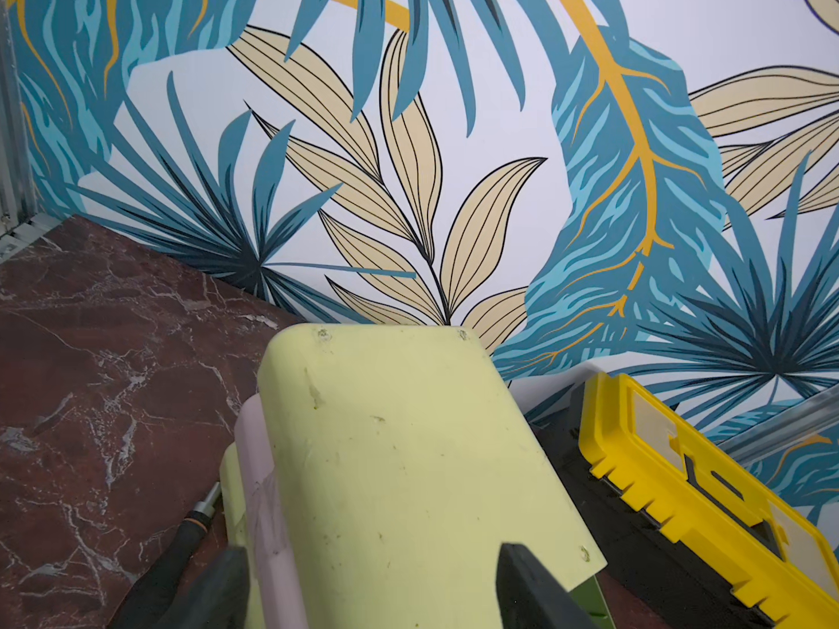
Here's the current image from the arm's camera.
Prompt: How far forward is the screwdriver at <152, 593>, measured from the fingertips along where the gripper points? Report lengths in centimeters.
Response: Approximately 12.2cm.

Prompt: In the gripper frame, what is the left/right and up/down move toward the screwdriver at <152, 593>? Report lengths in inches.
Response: 6.7in left, 8.2in down.

